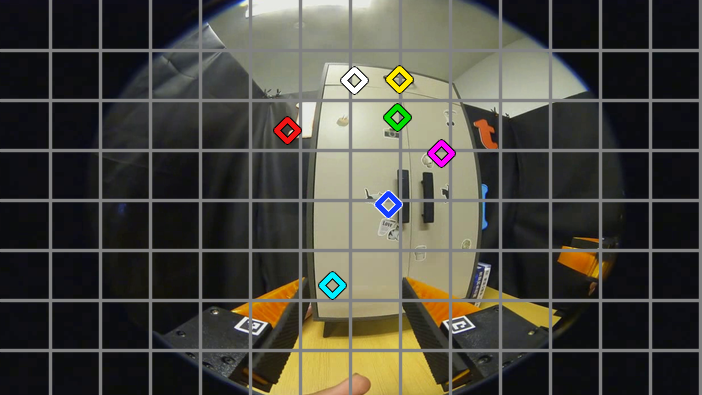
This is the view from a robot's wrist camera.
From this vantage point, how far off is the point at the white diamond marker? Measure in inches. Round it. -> Approximately 18 inches
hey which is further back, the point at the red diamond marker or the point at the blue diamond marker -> The point at the red diamond marker
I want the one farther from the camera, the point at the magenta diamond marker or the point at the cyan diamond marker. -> The point at the magenta diamond marker
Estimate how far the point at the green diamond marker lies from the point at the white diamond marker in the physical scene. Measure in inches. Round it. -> Approximately 8 inches
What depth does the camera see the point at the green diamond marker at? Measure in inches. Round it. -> Approximately 18 inches
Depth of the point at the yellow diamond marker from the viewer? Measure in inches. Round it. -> Approximately 18 inches
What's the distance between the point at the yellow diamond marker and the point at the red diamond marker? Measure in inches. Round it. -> Approximately 28 inches
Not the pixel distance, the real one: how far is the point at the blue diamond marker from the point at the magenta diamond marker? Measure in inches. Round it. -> Approximately 9 inches
